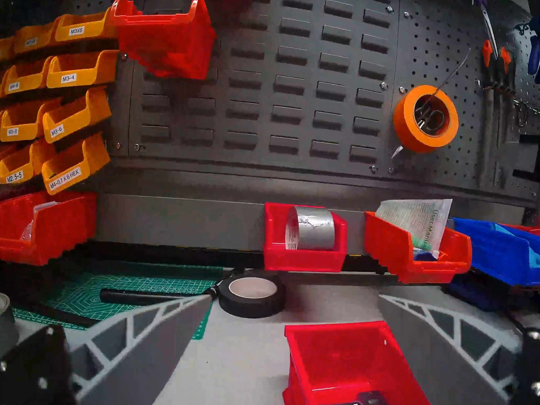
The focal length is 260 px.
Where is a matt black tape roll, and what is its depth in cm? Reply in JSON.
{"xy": [255, 293], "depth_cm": 41.6}
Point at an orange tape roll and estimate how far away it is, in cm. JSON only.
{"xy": [415, 140], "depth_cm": 41.6}
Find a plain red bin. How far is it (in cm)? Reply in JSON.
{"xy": [340, 360], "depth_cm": 24.7}
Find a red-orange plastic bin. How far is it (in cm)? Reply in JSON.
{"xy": [171, 45], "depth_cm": 26.3}
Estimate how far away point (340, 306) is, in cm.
43.6
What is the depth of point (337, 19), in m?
0.405
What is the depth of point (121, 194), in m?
0.395
